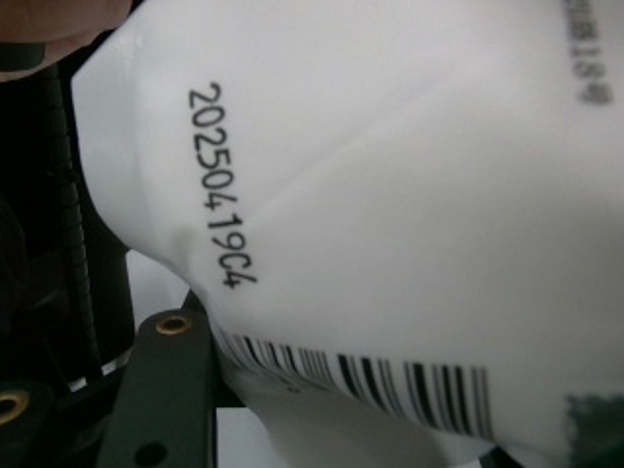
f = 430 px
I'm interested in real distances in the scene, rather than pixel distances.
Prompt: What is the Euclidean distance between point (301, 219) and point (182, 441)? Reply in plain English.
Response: ~36 mm

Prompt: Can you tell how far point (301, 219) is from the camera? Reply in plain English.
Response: Roughly 63 mm.

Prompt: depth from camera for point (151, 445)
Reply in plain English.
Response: Approximately 60 mm.

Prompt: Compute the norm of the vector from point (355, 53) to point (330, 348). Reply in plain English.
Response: ~43 mm

